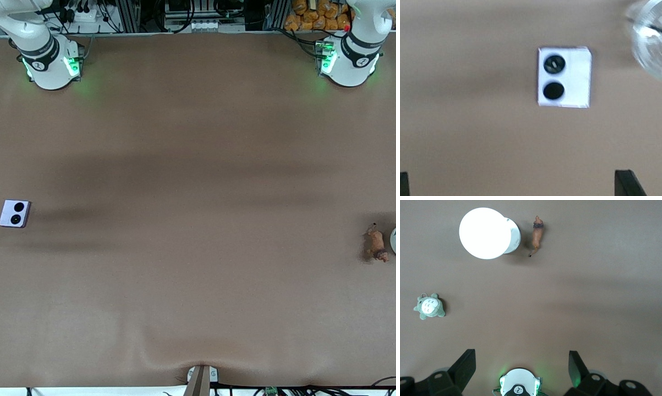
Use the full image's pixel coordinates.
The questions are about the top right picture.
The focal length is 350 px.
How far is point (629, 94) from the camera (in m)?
0.512
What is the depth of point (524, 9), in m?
0.494
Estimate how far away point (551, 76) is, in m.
0.500
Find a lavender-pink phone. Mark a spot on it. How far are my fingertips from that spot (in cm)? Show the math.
Where the fingertips would meet: at (512, 176), depth ≈ 16.4 cm
Lavender-pink phone: at (564, 75), depth ≈ 50.1 cm
Ahead = object depth - fingertip depth = 50.1 - 16.4 = 33.7 cm
Right of the fingertips ≈ 5.2 cm
Down from the fingertips ≈ -2.2 cm
Distance = √(ahead² + right² + down²) = √(33.7² + 5.2² + (-2.2)²) = 34.2 cm
